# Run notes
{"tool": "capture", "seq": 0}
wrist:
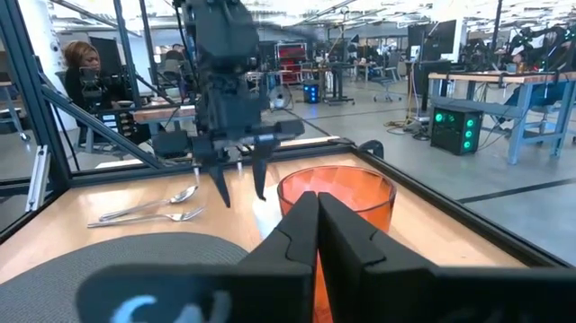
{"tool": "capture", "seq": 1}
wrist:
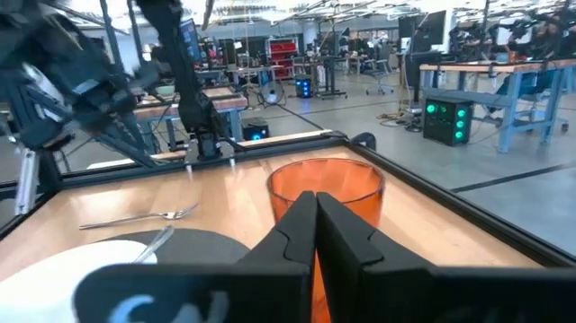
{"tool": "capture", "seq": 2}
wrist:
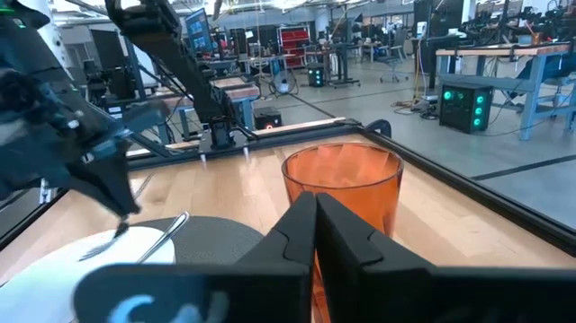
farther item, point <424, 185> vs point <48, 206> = point <48, 206>
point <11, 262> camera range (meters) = 0.437
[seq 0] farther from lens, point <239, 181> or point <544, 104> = point <544, 104>
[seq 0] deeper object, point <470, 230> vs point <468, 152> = point <468, 152>
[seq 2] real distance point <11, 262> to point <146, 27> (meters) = 0.416
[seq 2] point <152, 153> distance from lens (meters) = 0.834
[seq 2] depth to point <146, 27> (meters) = 0.450
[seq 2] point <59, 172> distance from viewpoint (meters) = 0.265
